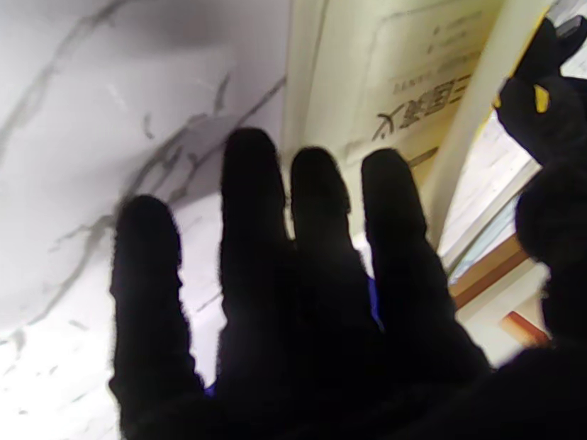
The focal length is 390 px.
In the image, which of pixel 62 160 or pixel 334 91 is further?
pixel 334 91

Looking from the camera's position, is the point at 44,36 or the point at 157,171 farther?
the point at 157,171

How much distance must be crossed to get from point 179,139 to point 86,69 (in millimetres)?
32

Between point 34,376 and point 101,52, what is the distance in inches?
4.46

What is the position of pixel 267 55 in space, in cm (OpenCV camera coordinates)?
(-0.8, -4.9, 11.8)

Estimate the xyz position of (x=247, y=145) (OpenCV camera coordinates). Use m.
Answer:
(-0.012, -0.020, 0.105)

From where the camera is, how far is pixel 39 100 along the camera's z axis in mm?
85

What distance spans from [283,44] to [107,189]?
67 mm

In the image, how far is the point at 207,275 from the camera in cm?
16.8

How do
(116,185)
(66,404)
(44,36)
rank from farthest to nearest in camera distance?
1. (66,404)
2. (116,185)
3. (44,36)

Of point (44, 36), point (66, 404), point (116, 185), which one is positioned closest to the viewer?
point (44, 36)

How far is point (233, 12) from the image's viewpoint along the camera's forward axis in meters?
0.102

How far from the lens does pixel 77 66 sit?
3.37 inches

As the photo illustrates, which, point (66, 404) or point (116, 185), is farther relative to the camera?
point (66, 404)

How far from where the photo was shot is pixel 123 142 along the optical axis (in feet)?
0.341

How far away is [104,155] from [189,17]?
0.134 feet

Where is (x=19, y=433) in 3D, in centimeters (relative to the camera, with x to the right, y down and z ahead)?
(-10.4, 8.1, 14.8)

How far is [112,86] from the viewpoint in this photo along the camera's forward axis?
0.093 metres

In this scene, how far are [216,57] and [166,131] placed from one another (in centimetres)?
2.5

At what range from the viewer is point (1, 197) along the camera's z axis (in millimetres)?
91

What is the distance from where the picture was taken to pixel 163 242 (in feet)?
0.339

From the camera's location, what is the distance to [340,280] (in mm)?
90

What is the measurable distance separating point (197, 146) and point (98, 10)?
46 millimetres
